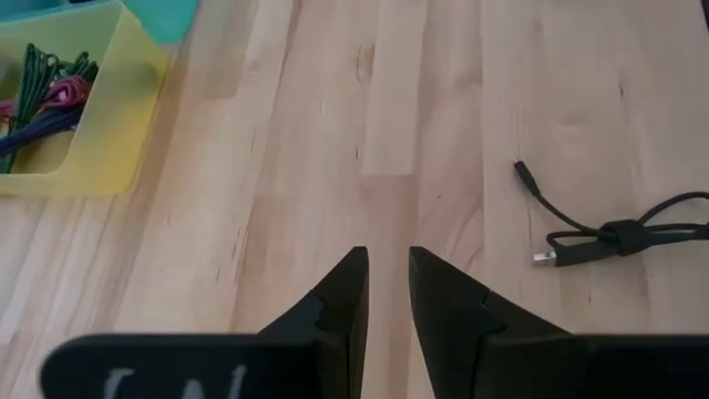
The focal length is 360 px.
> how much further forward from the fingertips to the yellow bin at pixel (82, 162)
20.0 centimeters
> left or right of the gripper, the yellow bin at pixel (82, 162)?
left
